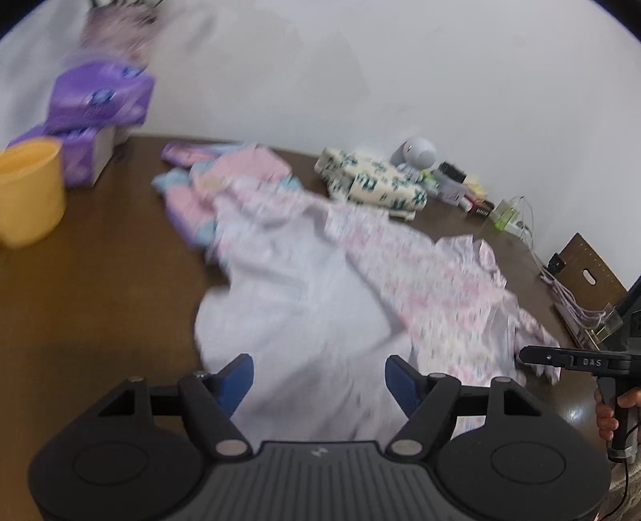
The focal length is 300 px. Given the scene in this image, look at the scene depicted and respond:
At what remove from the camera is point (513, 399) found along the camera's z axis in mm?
76

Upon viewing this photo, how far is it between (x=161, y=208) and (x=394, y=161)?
59.2 cm

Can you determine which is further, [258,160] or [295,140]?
[295,140]

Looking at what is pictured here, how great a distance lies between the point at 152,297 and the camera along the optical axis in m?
0.211

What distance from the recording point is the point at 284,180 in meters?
0.405

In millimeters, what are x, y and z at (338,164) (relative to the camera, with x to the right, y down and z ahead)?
(29, -205, 458)

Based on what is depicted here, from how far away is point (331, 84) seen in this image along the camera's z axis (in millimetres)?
506

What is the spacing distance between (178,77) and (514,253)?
0.905m

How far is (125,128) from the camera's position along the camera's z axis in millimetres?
356

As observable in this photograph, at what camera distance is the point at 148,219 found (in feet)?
0.887

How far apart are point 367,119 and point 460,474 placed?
2.272 ft

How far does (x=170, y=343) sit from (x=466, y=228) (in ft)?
2.249

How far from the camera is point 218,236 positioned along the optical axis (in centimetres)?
26.2

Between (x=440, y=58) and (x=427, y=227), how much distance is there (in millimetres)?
436

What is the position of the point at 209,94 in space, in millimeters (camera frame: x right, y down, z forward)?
(-208, -366, 441)

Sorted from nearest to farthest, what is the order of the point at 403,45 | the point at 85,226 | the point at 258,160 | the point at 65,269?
the point at 65,269
the point at 85,226
the point at 258,160
the point at 403,45

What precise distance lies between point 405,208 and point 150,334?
452 mm

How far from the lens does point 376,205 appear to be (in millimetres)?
479

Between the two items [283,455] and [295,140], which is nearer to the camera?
[283,455]

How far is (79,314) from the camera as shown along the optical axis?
0.559ft

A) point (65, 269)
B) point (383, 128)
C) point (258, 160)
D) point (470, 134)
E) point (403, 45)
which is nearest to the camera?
point (65, 269)

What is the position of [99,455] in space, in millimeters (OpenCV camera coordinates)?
(-51, 38, 46)

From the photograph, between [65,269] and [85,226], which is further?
[85,226]
